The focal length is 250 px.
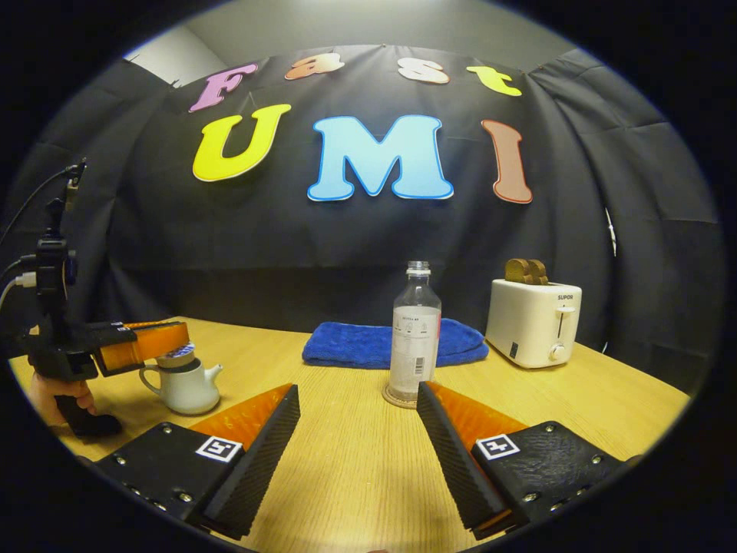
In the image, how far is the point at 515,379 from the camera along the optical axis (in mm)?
313

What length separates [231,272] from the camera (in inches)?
22.99

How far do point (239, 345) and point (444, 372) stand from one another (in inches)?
16.84

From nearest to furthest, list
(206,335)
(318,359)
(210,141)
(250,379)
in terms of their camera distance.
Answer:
(250,379) → (318,359) → (206,335) → (210,141)

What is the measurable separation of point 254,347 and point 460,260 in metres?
0.53

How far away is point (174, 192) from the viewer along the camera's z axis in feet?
1.82

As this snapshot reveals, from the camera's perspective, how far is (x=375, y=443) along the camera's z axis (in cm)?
19.6

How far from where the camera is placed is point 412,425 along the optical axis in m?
0.23

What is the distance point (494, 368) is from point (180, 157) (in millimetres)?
1101

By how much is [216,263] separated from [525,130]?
1.11m

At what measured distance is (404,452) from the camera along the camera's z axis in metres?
0.18

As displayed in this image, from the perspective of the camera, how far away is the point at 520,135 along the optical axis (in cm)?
56.1

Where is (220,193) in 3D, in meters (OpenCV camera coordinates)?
(-0.423, -0.279, 0.569)

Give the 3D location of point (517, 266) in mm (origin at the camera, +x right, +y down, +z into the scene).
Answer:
(304, -26, 426)

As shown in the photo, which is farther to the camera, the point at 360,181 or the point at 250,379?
the point at 360,181

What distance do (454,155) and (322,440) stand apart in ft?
2.42

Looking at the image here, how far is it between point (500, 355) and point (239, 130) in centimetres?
98.6

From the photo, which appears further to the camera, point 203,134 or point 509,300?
point 203,134

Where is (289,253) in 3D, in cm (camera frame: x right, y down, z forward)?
(-19.6, -6.7, 57.5)

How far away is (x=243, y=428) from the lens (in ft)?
0.26

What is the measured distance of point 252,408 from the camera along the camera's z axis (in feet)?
0.32

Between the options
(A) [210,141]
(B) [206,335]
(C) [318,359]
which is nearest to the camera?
(C) [318,359]

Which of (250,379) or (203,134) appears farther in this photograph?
(203,134)
